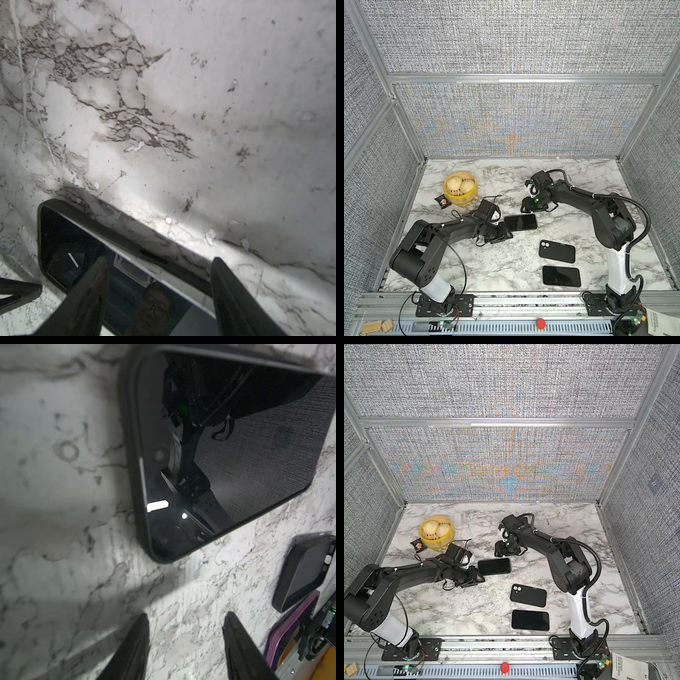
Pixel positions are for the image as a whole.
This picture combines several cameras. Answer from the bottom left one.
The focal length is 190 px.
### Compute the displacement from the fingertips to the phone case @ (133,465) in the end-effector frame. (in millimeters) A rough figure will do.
left: 17 millimeters; up: 72 millimeters; forward: 8 millimeters

